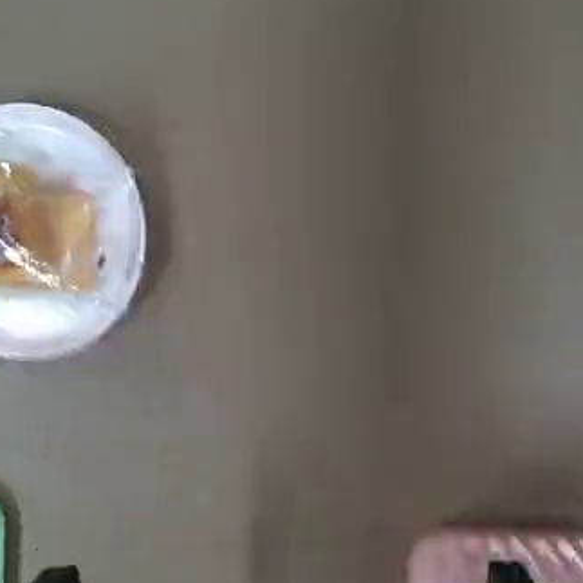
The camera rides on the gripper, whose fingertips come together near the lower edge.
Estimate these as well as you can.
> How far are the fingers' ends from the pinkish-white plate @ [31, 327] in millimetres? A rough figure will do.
The straight-line distance between the gripper tips and the pinkish-white plate @ [31, 327] is 438 millimetres.
